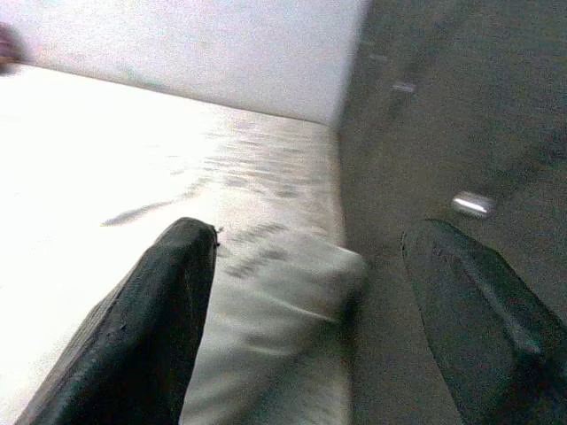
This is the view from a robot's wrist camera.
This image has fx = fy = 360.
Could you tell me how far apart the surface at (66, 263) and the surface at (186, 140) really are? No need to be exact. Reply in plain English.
The actual distance between the surface at (66, 263) and the surface at (186, 140) is close to 69 cm.
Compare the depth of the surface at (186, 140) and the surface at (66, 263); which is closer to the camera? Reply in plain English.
Of the surface at (186, 140) and the surface at (66, 263), nearest the camera position is the surface at (66, 263).
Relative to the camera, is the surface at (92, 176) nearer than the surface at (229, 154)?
Yes
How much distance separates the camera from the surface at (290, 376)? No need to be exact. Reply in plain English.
Relative to the camera, the surface at (290, 376) sits at a depth of 48 cm.
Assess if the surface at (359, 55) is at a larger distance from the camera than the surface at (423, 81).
Yes
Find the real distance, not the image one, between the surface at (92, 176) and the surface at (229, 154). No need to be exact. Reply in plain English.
The direct distance between the surface at (92, 176) and the surface at (229, 154) works out to 34 cm.
